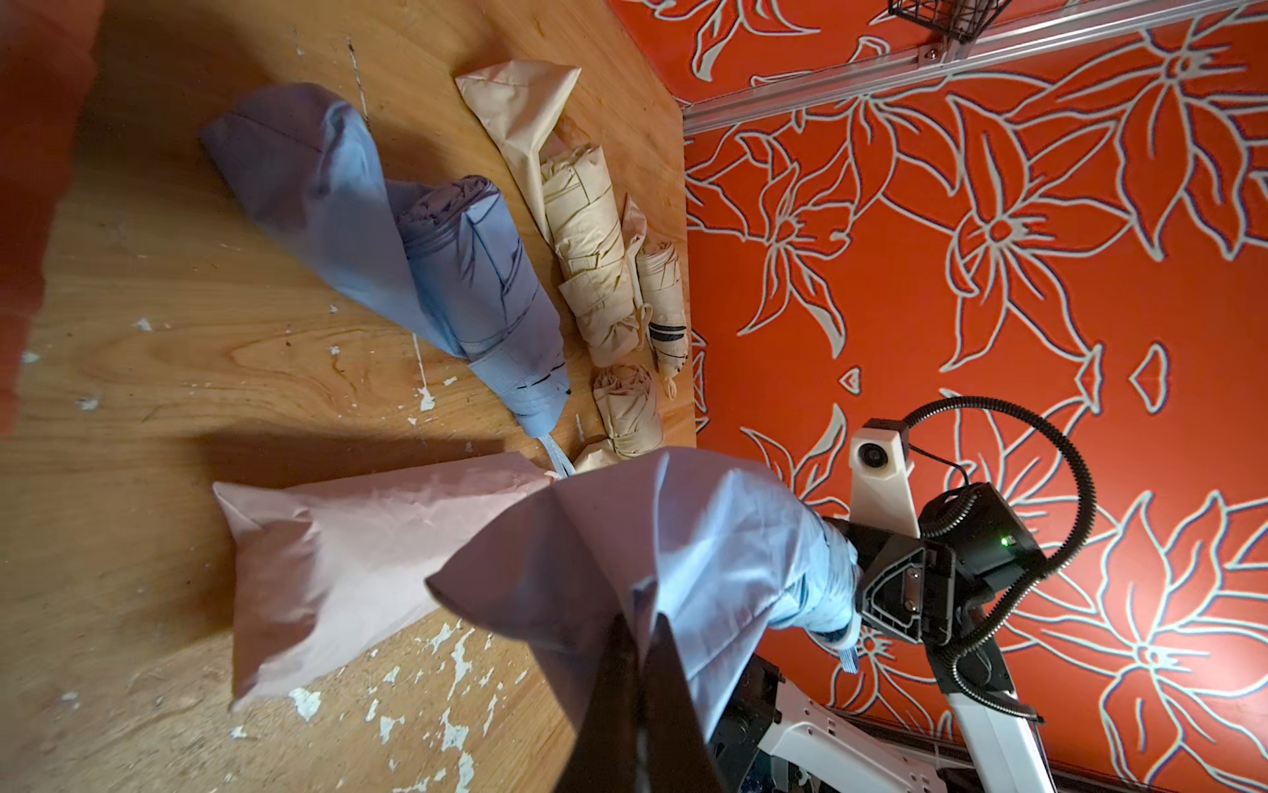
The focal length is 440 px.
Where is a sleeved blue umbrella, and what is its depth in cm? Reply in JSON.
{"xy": [297, 133], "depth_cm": 15.8}
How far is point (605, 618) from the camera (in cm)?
8.7
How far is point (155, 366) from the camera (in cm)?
15.6
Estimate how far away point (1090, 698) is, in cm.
66.0
